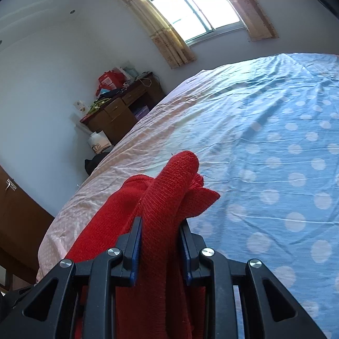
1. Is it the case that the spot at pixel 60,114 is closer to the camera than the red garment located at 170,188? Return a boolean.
false
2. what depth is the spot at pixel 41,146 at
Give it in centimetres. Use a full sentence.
Seen from the camera, the spot at pixel 41,146 lies at a depth of 146 centimetres.
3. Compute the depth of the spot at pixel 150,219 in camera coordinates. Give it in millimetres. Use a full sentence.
The camera is separated from the spot at pixel 150,219 by 92 millimetres.
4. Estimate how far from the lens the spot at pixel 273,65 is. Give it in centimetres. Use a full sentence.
The spot at pixel 273,65 has a depth from the camera of 60 centimetres.
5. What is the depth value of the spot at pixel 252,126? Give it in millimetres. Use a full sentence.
From where the picture was taken, the spot at pixel 252,126 is about 315 millimetres away.
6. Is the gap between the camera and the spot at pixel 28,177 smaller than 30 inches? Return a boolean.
false
